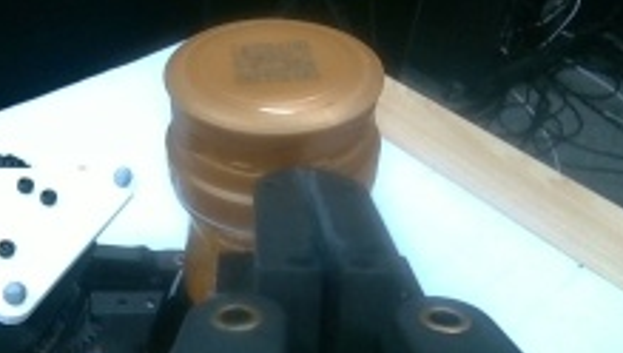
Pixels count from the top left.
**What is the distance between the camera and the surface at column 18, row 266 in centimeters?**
approx. 14.5 cm

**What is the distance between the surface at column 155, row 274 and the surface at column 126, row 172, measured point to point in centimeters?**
approx. 5.8 cm

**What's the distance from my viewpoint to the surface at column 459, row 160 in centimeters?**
approx. 51.6 cm

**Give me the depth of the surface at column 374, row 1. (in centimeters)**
approx. 148.5 cm

